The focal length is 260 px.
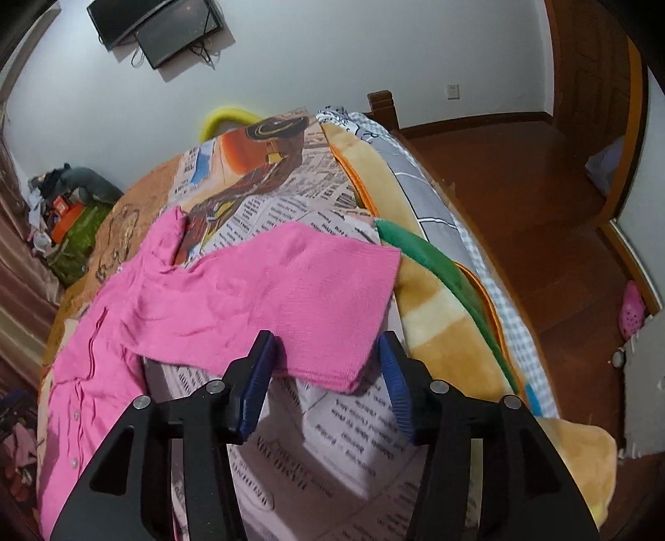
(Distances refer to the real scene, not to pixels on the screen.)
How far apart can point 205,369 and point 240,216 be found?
143mm

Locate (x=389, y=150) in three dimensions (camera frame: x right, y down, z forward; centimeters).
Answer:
(10.8, -21.1, 38.6)

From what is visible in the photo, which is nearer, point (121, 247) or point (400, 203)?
point (400, 203)

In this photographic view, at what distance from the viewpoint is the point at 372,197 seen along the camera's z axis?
0.970ft

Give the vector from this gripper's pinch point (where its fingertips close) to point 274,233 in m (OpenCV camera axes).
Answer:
(-0.035, -0.065, 0.040)

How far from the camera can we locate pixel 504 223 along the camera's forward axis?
0.853 metres

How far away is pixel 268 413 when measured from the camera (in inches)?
4.38

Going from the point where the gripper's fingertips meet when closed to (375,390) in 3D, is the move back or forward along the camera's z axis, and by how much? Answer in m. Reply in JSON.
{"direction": "back", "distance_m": 0.026}

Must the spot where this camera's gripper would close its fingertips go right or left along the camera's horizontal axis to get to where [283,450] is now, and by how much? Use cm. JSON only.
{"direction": "left", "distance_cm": 2.1}

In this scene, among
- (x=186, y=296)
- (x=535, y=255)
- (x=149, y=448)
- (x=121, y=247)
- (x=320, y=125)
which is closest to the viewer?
(x=149, y=448)

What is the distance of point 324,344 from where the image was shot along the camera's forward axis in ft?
0.378

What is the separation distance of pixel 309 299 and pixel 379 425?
6.9cm

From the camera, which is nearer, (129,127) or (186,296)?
(186,296)

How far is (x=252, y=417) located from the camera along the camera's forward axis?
7.1 centimetres

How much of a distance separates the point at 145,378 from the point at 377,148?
1.368ft

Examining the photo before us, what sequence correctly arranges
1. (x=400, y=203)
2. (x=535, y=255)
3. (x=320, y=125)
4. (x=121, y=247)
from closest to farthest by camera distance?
(x=400, y=203)
(x=320, y=125)
(x=121, y=247)
(x=535, y=255)

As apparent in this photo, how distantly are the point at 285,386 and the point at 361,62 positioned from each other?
1.402m

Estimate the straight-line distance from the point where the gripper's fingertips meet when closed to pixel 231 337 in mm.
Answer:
59

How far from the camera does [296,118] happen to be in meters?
0.470

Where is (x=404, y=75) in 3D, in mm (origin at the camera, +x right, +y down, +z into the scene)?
(417, -1053, 994)

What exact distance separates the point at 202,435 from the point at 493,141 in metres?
1.690

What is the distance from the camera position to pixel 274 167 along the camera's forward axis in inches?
15.28

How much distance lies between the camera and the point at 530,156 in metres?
0.971

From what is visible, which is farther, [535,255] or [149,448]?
[535,255]

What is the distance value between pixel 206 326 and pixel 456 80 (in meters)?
1.636

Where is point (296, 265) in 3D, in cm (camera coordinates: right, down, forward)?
(-1.6, -0.6, 14.6)

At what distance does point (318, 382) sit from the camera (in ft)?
0.355
